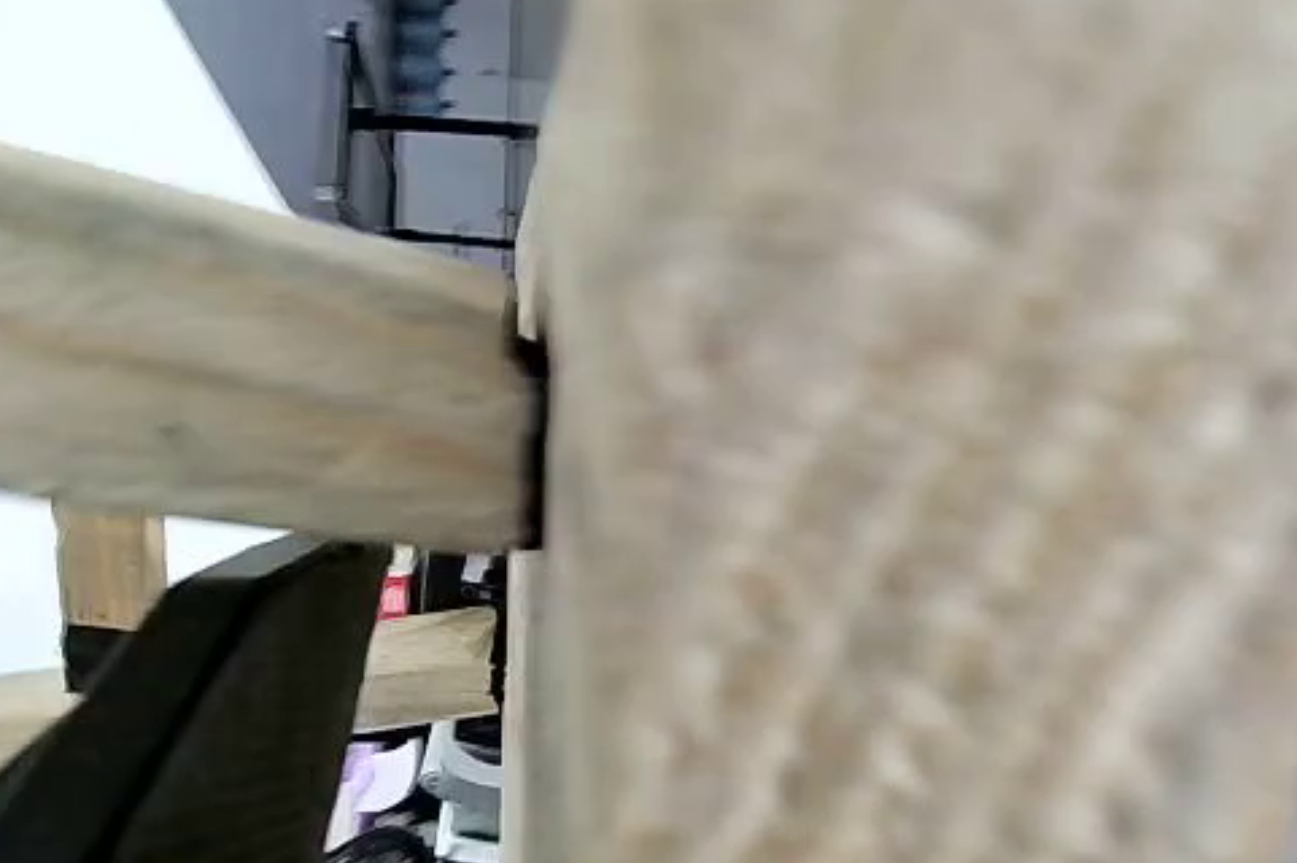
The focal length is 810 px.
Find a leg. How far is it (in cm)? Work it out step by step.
Pixel: (128, 330)
Edges: (106, 508), (151, 182)
Span in the image = sqrt((151 - 106)^2 + (508 - 182)^2) = 329 px
Actual span: about 2.0 cm
Distance = focal length * actual span / span in the image = 810 * 2.0 / 329 = 4.9 cm
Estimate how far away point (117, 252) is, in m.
0.05
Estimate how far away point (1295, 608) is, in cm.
4.6
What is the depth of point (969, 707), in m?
0.05
